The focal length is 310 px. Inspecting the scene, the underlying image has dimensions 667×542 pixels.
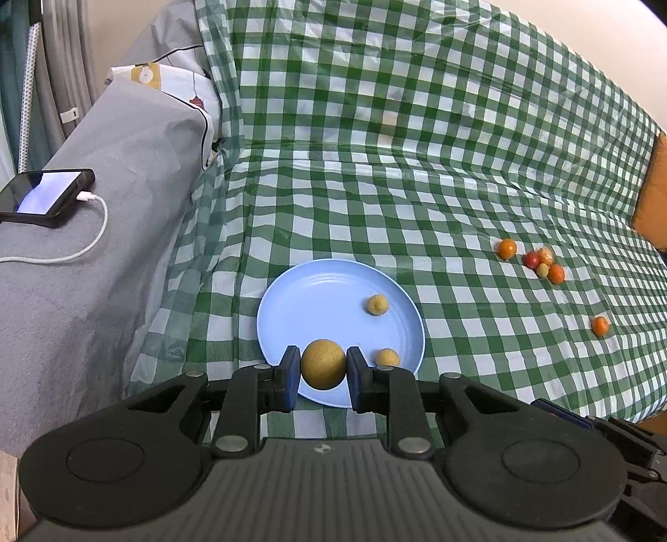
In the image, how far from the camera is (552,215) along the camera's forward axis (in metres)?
0.615

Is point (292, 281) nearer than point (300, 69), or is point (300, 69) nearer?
point (292, 281)

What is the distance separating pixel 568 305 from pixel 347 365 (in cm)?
55.1

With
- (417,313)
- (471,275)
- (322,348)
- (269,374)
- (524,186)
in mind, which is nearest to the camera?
(269,374)

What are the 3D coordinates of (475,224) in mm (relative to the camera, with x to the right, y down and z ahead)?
(287, -104, 540)

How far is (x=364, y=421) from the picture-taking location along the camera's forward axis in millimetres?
303

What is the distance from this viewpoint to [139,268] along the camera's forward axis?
0.306 metres

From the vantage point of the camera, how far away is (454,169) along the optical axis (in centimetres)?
63.9

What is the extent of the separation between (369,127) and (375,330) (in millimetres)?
452

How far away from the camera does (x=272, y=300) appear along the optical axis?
0.363 m

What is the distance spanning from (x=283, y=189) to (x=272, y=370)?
44.8 cm

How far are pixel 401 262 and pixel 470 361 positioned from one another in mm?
176

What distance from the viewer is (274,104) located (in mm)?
546

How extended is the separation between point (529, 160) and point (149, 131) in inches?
32.83

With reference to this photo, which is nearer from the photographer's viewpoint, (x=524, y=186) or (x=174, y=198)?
(x=174, y=198)

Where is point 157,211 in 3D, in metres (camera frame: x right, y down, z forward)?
(-0.208, -0.084, 0.340)

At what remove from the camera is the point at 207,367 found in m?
0.312

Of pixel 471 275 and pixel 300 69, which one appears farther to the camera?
pixel 300 69

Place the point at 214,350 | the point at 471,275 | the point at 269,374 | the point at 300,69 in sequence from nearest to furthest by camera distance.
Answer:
1. the point at 269,374
2. the point at 214,350
3. the point at 471,275
4. the point at 300,69

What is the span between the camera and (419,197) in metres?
0.563

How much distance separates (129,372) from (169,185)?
9.65 inches

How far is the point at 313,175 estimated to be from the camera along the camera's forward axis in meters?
0.552

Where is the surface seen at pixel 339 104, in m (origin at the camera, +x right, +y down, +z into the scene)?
(0.028, -0.356, 0.565)
